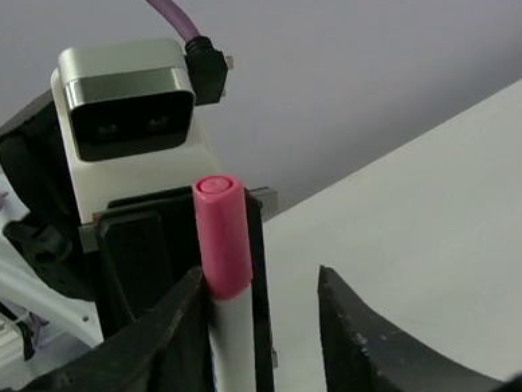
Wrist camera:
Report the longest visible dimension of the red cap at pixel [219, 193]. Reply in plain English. It's 3.2 centimeters long.
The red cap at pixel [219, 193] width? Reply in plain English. Probably around 1.2 centimeters.
